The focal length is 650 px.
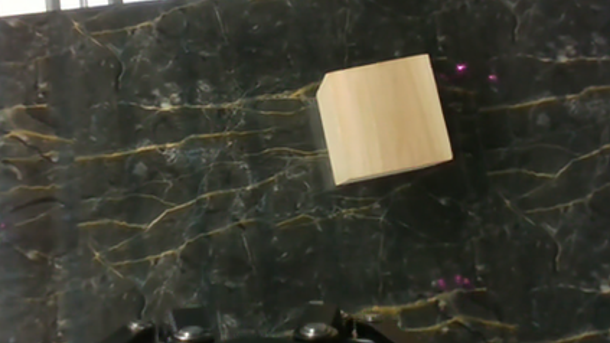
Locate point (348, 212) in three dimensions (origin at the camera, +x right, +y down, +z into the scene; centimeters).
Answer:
(2.7, 2.5, 41.0)

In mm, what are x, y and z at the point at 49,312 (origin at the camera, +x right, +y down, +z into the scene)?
(-154, 85, 390)

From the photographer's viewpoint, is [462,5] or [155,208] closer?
[155,208]

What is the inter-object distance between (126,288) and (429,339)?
18.6cm

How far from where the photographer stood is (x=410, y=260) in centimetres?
41.1

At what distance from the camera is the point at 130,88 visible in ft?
1.329

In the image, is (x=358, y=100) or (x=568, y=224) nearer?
(x=358, y=100)

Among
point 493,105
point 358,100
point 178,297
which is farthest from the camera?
point 493,105

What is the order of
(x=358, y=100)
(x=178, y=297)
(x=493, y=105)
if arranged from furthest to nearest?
(x=493, y=105) → (x=178, y=297) → (x=358, y=100)

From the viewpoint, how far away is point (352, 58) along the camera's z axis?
16.48 inches

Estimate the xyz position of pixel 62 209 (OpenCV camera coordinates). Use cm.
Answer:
(-14.9, 2.4, 39.5)

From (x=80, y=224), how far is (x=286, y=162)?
133 mm

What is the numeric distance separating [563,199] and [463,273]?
0.079 meters

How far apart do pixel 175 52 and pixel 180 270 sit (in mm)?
137

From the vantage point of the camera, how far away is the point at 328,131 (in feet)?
1.324

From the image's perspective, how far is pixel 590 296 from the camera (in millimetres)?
418

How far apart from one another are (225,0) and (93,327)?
0.721 ft

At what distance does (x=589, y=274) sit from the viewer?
41.9 centimetres

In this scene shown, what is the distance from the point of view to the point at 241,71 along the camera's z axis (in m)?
0.412

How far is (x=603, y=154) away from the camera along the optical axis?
0.427 meters

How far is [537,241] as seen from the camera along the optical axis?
0.418 m

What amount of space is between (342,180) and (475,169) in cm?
9.0

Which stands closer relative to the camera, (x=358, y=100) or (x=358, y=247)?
(x=358, y=100)
